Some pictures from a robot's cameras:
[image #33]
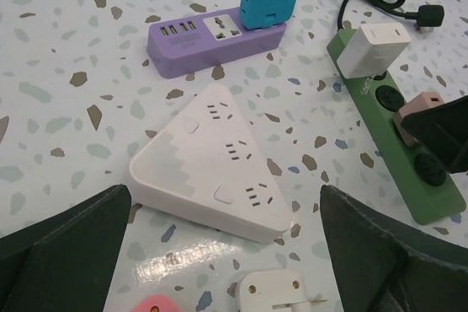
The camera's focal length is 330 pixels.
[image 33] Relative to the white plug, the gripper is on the left.
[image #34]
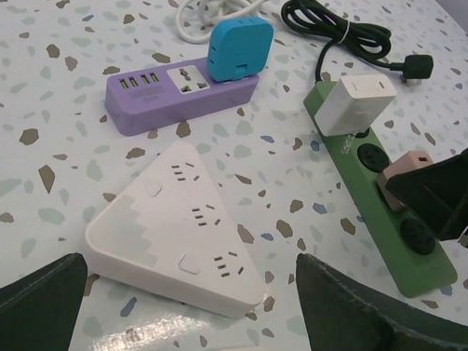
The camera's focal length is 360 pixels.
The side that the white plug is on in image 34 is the right.
